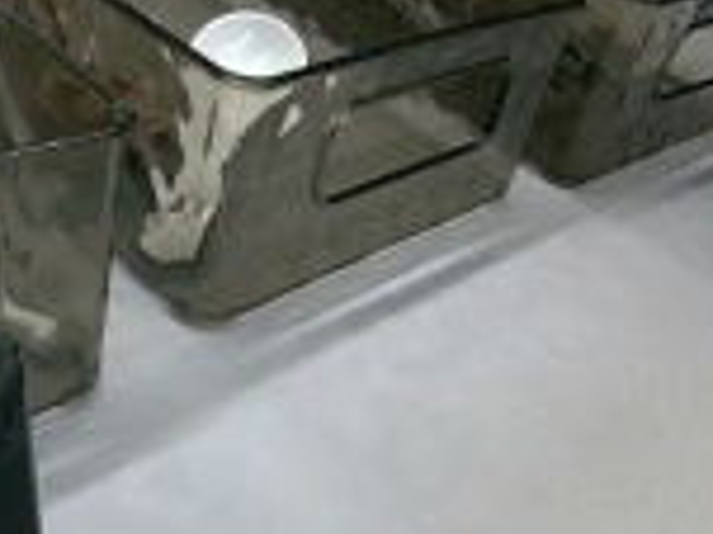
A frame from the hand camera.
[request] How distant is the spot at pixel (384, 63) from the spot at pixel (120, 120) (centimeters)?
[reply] Around 8.2 cm, point to point.
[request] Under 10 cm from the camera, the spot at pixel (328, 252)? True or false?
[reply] false
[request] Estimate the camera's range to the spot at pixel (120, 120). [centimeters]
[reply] Its depth is about 21.1 cm.
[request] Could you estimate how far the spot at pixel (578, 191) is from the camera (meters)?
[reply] 0.396 m.
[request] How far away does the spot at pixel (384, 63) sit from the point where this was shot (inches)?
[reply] Approximately 10.5 in.
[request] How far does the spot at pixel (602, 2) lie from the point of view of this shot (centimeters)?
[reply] The spot at pixel (602, 2) sits about 35.8 cm away.
